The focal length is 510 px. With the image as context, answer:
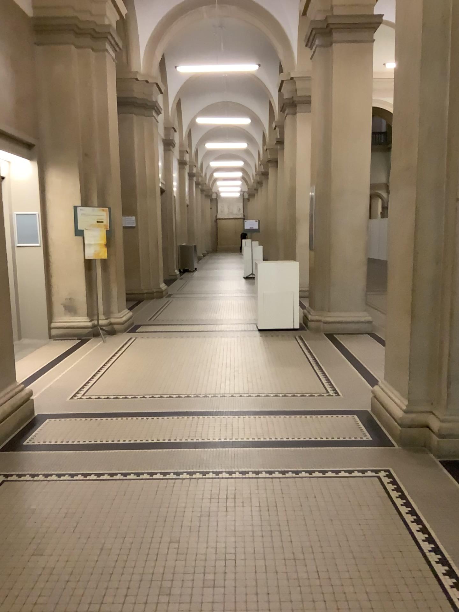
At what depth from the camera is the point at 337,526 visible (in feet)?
8.27

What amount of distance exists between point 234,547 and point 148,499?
635 millimetres

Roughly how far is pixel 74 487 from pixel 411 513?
1841 millimetres

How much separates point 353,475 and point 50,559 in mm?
1708

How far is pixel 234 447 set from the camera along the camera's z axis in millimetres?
3469

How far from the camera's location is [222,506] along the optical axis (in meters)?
2.72

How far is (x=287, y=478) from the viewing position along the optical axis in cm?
303

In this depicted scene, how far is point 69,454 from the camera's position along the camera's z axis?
3369mm

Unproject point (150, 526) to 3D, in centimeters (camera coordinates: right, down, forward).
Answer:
(-40, 110, 254)

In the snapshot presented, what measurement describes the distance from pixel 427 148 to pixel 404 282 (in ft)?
2.88

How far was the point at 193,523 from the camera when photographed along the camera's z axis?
256 cm

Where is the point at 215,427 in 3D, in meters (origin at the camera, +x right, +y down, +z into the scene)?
(-0.11, 0.92, 3.81)

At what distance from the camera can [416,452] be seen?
11.0 ft

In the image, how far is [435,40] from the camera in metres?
3.19

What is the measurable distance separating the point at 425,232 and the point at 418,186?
30 cm

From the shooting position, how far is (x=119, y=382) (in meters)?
4.90

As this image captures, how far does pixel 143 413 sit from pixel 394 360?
199cm

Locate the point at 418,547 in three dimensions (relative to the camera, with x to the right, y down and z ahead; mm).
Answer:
(856, 1108, 2334)
